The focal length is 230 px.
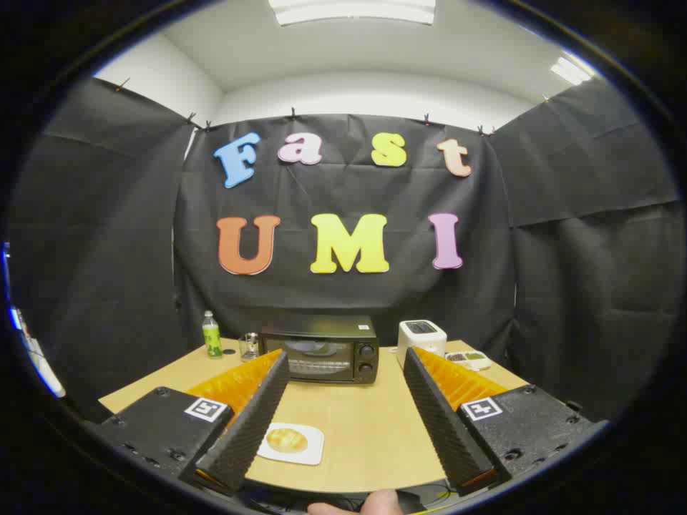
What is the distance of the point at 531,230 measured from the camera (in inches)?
34.87

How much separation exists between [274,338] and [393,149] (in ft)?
3.76

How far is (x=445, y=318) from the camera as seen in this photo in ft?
3.30

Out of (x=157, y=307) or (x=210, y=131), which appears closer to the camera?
(x=157, y=307)

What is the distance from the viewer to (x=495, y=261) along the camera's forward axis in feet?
3.33

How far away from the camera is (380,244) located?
105.6 centimetres

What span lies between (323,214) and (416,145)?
2.284ft

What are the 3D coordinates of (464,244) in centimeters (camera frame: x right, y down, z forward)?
(59.1, -7.6, 103.6)

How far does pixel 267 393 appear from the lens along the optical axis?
3.71 inches

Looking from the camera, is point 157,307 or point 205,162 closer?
point 157,307

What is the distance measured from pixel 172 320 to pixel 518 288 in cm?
177.5

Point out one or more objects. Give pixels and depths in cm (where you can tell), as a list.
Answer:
- small white tray (470,357): 67.4 cm
- green bottle (212,335): 68.5 cm
- small clear glass container (249,346)
- round golden bun (287,439)
- black toaster oven (320,349): 57.1 cm
- white toaster (421,336): 61.3 cm

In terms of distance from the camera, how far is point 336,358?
1.908 feet

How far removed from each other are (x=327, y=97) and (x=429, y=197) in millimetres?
1000

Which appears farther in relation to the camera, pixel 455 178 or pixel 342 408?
pixel 455 178

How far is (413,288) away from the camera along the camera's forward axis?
1009mm

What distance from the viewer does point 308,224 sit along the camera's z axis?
106.7 centimetres

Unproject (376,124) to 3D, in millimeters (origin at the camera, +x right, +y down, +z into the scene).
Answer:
(184, -872, 1124)
